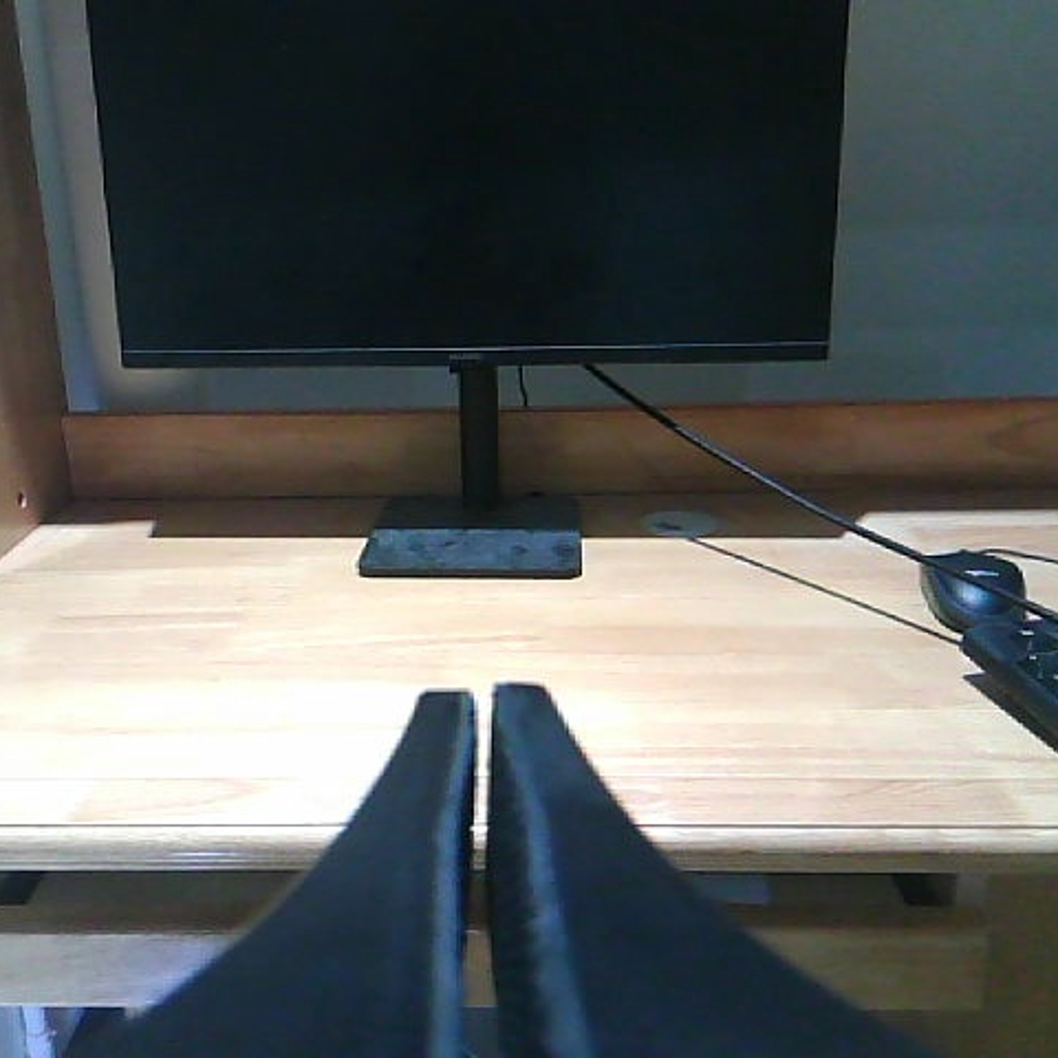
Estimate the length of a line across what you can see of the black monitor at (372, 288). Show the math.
Physical span ≈ 54.0 cm
Endpoints: (115, 288), (832, 288)
Apparent span = 832 - 115 = 717 px
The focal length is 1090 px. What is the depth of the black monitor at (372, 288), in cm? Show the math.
Depth = focal length · physical span / apparent span = 1090 · 54.0 / 717 = 82.1 cm
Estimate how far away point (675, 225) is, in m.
0.817
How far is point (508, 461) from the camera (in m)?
1.003
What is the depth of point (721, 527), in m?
0.918
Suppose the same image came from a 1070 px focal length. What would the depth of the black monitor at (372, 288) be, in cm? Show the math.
Depth = focal length · physical span / apparent span = 1070 · 54.0 / 717 = 80.6 cm
